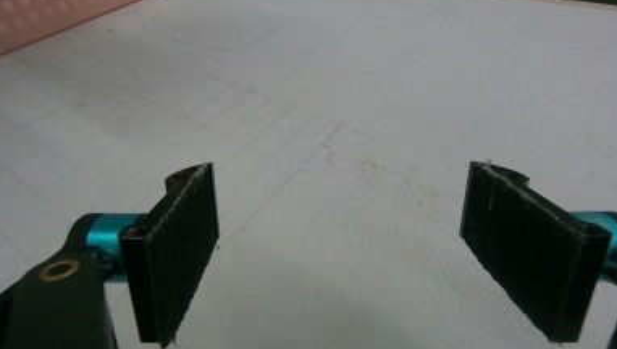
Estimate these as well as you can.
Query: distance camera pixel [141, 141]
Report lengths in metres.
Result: 0.225
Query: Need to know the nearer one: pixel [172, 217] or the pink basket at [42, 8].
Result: pixel [172, 217]
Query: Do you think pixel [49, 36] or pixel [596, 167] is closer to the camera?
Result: pixel [596, 167]
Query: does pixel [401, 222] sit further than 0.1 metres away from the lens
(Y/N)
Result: Y
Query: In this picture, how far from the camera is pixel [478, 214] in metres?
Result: 0.093
